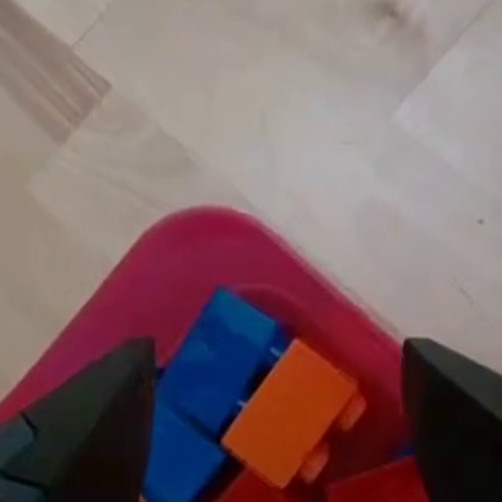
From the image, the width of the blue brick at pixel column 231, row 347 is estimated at 20 millimetres.
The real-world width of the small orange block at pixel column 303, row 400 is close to 18 millimetres.
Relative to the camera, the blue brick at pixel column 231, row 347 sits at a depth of 148 millimetres.
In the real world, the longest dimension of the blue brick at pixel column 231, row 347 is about 30 millimetres.
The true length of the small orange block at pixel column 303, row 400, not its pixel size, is 30 millimetres.
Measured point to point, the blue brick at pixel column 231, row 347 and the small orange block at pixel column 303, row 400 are 21 millimetres apart.
